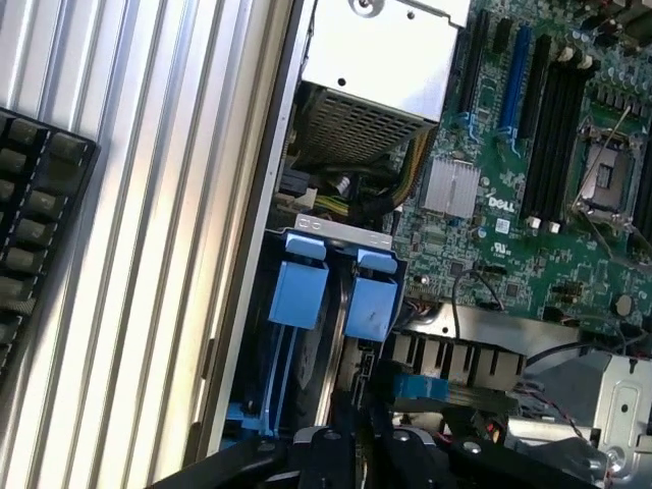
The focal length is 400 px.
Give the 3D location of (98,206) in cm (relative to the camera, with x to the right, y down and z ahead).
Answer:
(-16.7, -3.1, 29.2)

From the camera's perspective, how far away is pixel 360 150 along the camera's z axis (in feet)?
0.778

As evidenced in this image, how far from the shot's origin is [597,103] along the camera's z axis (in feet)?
1.179

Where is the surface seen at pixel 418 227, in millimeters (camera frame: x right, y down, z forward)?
(75, -17, 324)

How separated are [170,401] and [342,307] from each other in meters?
0.208

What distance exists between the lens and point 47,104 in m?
0.280

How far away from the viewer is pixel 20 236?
0.250 meters

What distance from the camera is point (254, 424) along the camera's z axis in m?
0.194

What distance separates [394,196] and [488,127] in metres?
0.150

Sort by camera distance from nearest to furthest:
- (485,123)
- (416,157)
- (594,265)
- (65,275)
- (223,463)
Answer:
(223,463), (416,157), (65,275), (485,123), (594,265)

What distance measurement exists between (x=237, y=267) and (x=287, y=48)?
85 mm

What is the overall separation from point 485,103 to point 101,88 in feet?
0.986

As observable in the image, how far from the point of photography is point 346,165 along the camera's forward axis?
0.741ft

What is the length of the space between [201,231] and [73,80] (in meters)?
0.139

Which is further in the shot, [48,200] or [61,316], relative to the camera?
[61,316]

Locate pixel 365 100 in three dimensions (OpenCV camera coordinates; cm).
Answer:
(1.6, -6.0, 16.3)

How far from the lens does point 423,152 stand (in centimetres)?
24.1

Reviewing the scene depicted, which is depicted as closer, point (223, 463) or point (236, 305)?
point (223, 463)

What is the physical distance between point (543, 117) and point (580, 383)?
0.721 ft

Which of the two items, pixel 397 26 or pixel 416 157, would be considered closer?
pixel 397 26

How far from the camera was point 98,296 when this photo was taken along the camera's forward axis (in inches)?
11.64

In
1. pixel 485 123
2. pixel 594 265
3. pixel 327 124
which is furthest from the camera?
pixel 594 265

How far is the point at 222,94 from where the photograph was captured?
30.9 centimetres
